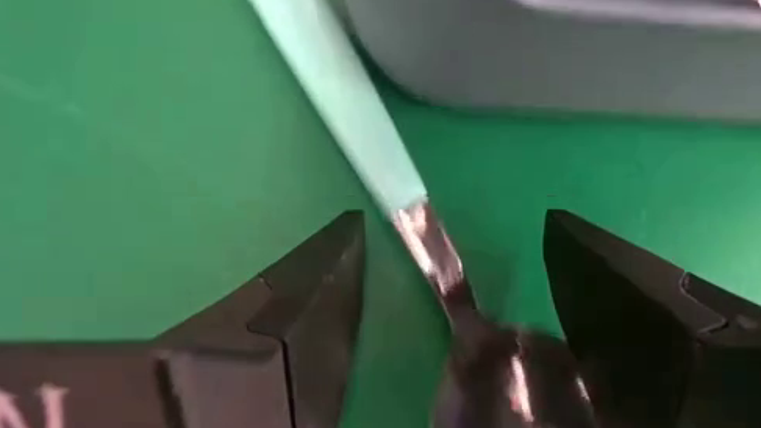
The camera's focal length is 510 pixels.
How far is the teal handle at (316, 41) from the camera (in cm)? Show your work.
Actual span ≈ 1.6 cm
Endpoints: (285, 59), (342, 27)
Apparent span = √((342 − 285)² + (59 − 27)²) = 65 px
Distance = focal length × actual span ÷ apparent span = 510 × 1.6 ÷ 65 = 12.6 cm
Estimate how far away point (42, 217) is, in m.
0.108
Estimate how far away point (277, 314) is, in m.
0.063
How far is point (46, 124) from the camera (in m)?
0.119
